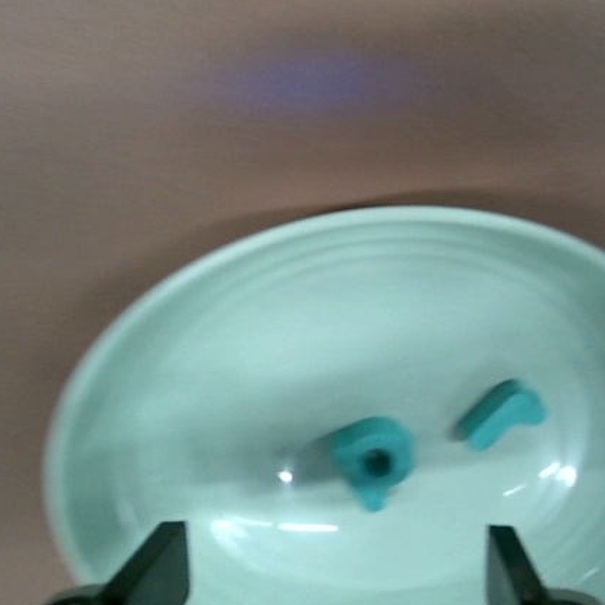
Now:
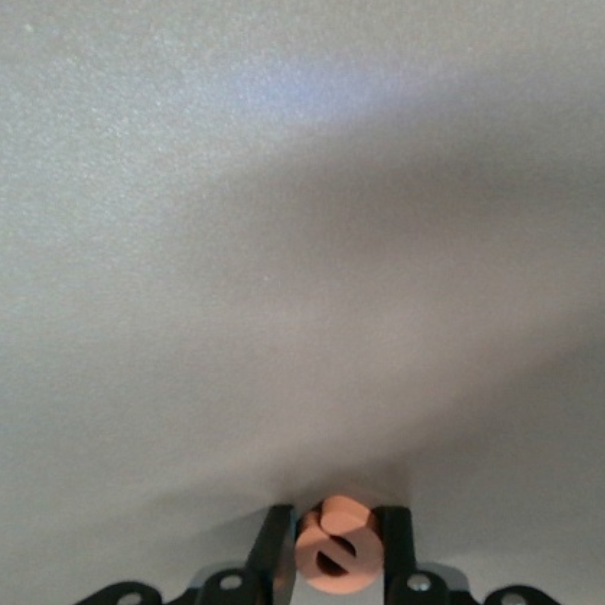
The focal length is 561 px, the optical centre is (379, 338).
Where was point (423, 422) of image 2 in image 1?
out of view
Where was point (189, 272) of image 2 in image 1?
out of view
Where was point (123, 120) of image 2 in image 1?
out of view
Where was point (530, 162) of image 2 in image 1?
out of view
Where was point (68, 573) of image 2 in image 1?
out of view
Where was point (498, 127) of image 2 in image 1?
out of view
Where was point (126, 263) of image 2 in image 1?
out of view
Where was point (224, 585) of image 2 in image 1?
on the gripper
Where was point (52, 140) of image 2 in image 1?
out of view
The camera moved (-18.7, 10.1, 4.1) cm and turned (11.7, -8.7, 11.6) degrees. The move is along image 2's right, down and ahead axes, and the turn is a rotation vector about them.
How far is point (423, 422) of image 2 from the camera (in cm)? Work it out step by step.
In image 1: out of view, so can't triangulate
Depth by eye ≈ 14.9 cm
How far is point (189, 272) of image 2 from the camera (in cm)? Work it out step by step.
In image 1: out of view, so can't triangulate
Depth by eye ≈ 13.7 cm
